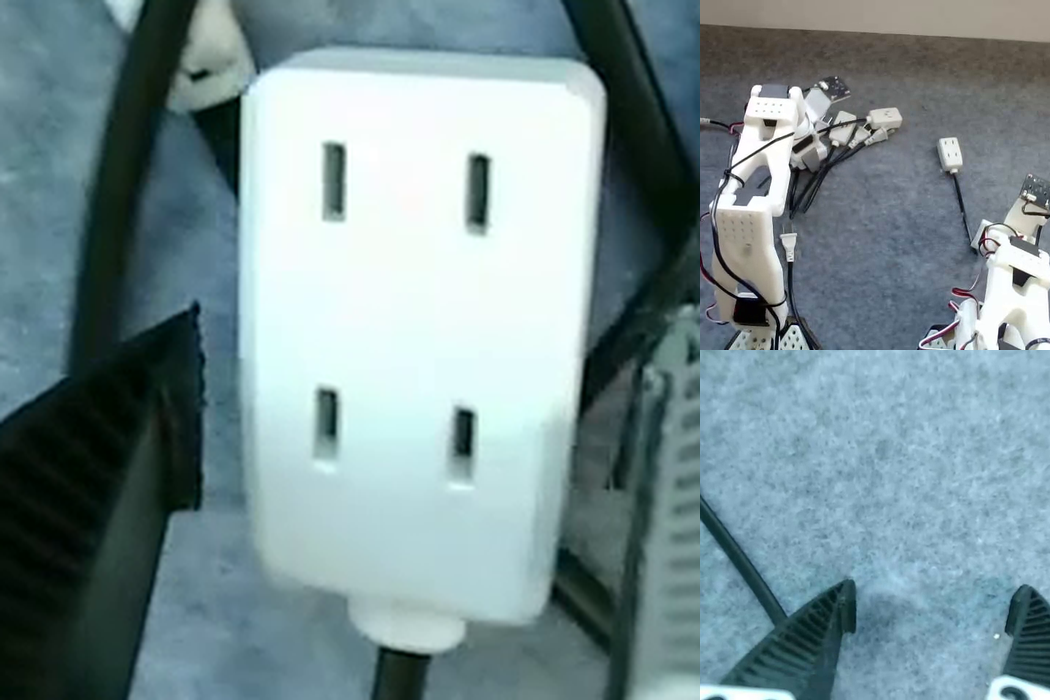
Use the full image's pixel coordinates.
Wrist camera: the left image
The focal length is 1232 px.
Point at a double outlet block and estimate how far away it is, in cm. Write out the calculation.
Location: (416, 318)
Endpoints: (237, 344), (582, 362)
Size in pixels = √((582 - 237)² + (362 - 344)²) = 345 px
Actual size ≈ 3.1 cm
Distance from the camera = focal length · actual size / size in pixels = 1232 · 3.1 / 345 = 11.1 cm
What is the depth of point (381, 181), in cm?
10.7
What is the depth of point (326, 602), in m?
0.15
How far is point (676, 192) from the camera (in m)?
0.12
